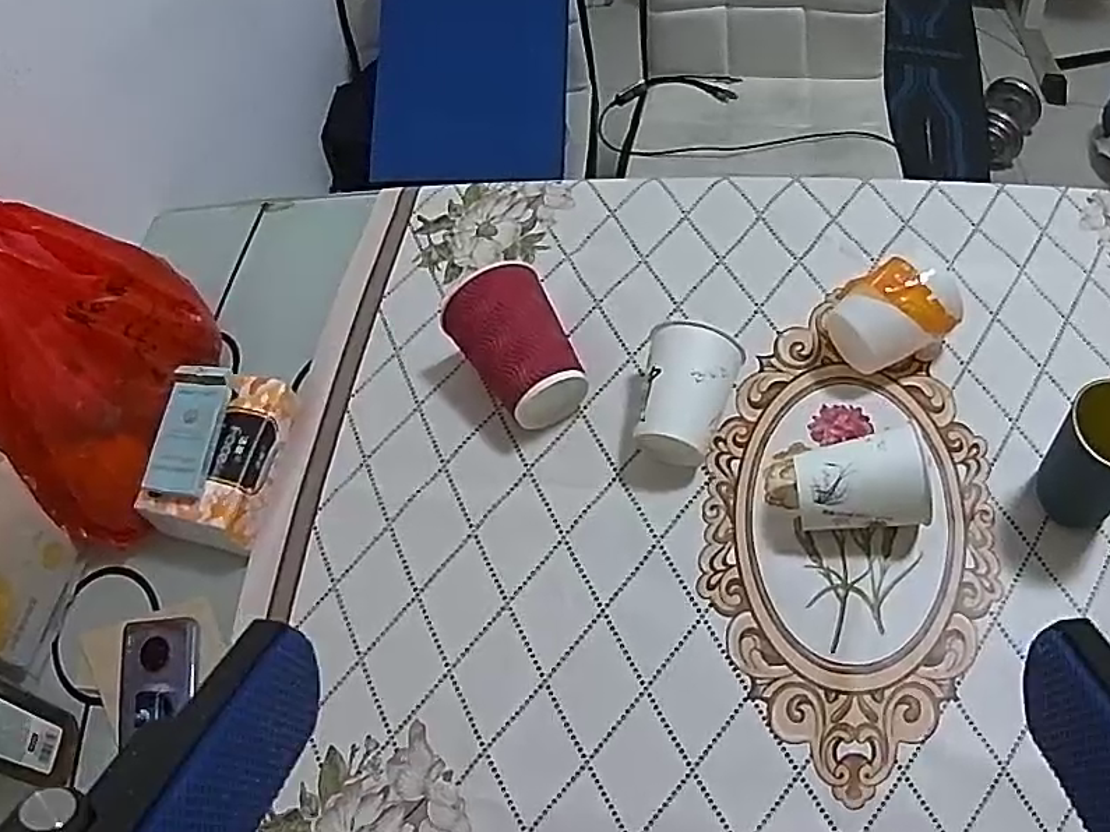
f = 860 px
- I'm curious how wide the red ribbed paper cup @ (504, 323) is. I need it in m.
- 0.072 m
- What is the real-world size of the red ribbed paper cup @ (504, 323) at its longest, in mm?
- 130 mm
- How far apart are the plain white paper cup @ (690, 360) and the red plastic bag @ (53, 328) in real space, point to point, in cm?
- 49.7 cm
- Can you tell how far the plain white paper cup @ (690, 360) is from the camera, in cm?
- 60.7 cm
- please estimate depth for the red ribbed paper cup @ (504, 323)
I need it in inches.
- 24.6 in
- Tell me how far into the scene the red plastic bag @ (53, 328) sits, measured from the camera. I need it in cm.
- 54.0 cm
